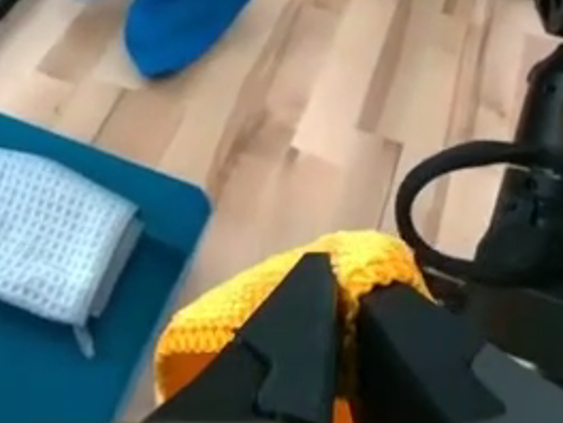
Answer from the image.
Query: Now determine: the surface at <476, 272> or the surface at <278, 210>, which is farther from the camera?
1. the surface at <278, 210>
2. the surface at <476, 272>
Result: 1
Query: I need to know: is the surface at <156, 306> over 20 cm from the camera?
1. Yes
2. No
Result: 1
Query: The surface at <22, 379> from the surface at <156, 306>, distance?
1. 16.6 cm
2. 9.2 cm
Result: 2
